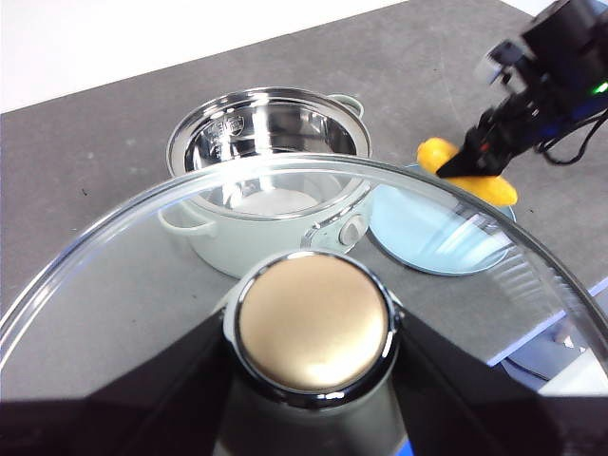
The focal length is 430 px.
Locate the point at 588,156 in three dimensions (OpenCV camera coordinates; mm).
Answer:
(445, -116, 696)

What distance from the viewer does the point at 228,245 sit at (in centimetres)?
46.6

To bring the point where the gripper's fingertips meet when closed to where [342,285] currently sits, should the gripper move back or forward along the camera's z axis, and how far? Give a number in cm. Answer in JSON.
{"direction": "back", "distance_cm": 3.1}

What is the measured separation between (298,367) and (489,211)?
11.2 cm

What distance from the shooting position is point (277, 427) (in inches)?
3.96

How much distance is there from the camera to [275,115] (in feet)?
1.91

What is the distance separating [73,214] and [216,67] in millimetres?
416

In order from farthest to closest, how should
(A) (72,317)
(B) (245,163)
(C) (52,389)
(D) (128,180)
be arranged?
(D) (128,180) → (A) (72,317) → (C) (52,389) → (B) (245,163)

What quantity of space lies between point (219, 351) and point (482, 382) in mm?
60

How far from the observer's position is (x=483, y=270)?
54.5cm

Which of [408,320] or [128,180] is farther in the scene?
[128,180]

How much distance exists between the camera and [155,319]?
0.50m

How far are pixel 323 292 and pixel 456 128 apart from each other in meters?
0.71

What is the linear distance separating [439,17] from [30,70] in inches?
33.50

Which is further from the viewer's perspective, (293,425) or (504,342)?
(504,342)

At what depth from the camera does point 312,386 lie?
8.9cm

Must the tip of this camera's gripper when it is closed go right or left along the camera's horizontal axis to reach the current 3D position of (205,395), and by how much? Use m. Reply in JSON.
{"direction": "left", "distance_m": 0.024}

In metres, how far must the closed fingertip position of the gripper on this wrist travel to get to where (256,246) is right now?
0.33

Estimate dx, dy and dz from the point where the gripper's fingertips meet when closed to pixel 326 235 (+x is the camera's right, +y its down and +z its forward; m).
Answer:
(0.016, -0.020, 0.325)

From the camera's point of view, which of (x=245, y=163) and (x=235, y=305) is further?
(x=245, y=163)

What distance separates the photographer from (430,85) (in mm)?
827

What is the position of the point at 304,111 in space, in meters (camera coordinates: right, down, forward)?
(-0.009, -0.156, 0.576)

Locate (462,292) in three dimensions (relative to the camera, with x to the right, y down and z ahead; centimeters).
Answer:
(18.4, 7.8, 52.8)

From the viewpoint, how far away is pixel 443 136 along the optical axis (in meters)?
0.73

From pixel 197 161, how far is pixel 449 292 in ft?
1.14

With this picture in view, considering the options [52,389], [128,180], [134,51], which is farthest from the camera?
[134,51]

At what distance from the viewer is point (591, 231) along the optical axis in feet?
1.95
